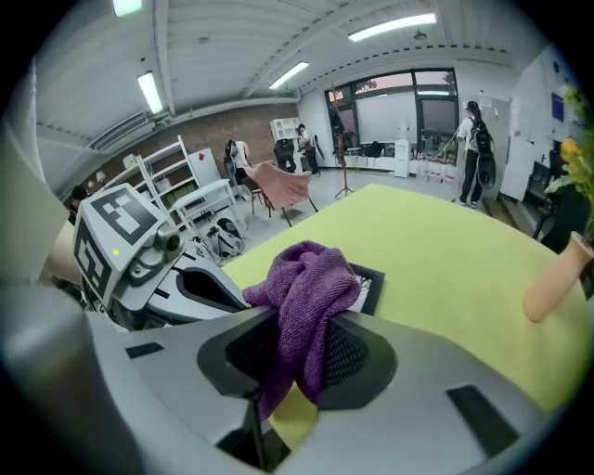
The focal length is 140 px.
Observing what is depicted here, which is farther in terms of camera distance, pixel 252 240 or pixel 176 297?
pixel 252 240

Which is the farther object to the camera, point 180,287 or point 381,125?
point 381,125

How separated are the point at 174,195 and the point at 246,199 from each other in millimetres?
1786

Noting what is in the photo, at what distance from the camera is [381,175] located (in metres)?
3.005

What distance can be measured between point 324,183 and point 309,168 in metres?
1.509

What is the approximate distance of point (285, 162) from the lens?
10.500 feet

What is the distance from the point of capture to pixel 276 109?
3.540 m

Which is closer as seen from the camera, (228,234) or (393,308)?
(393,308)

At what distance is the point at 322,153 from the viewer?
4.117m

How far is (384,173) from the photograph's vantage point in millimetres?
3065

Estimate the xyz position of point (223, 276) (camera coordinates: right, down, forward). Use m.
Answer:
(-0.091, 0.049, 0.161)

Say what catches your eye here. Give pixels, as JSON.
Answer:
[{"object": "cloth", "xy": [310, 278]}]

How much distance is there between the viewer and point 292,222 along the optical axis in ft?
6.564

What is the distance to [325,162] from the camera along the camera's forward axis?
14.652 ft

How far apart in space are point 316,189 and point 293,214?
1.157 m

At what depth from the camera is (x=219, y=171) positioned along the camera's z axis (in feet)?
11.271

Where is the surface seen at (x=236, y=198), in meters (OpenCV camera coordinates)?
(-1.705, -1.099, 3.728)

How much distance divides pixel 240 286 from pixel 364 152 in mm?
4419
